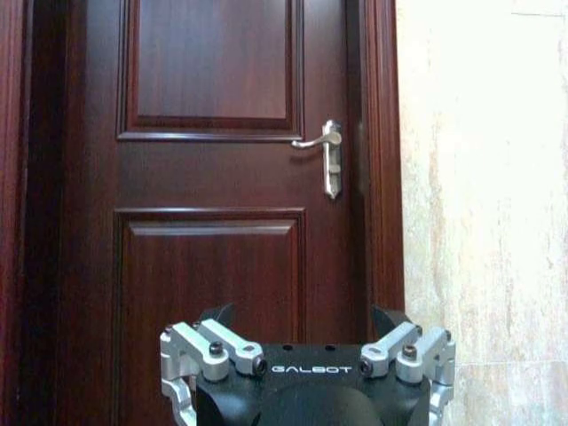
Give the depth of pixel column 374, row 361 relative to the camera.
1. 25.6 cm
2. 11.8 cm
2
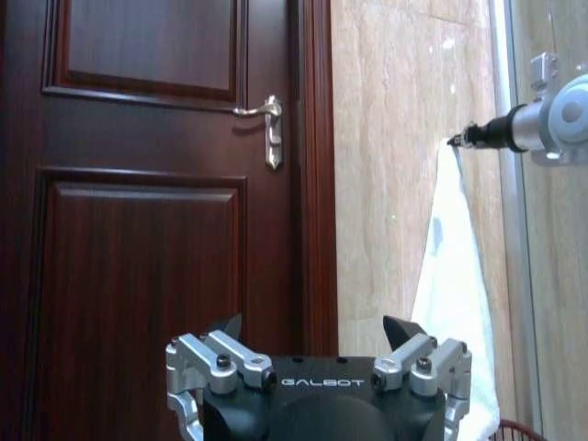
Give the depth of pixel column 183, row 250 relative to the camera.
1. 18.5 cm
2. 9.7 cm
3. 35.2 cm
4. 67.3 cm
4
